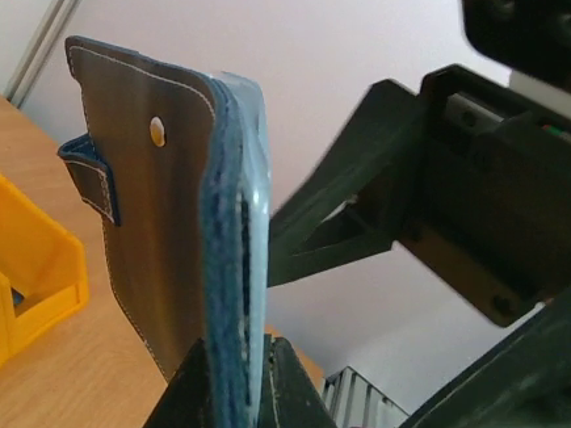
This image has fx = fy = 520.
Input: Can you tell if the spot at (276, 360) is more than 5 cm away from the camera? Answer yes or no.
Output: Yes
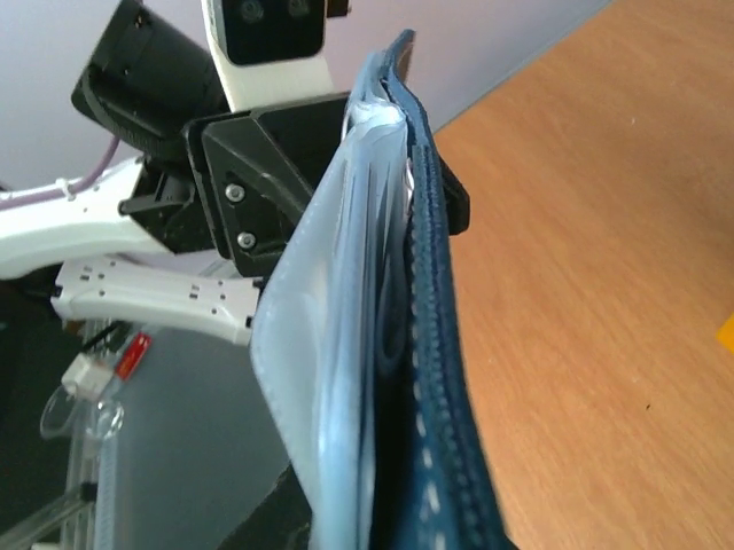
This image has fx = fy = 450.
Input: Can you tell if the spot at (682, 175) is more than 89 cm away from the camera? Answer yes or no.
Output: No
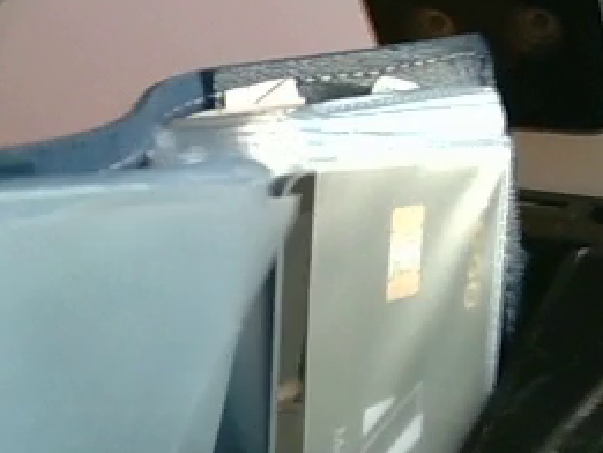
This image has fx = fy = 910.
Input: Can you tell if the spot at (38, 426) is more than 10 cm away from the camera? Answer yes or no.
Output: No
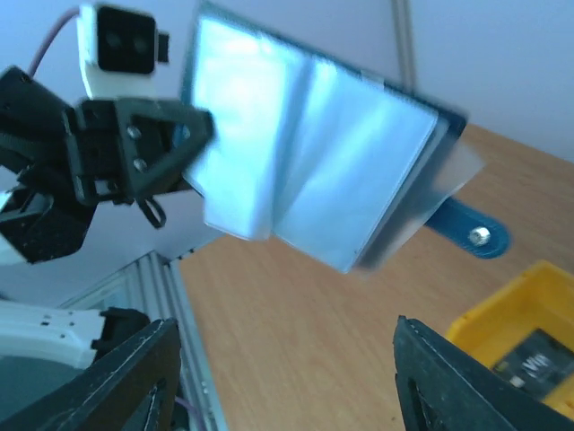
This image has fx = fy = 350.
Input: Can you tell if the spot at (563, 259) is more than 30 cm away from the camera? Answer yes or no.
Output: Yes
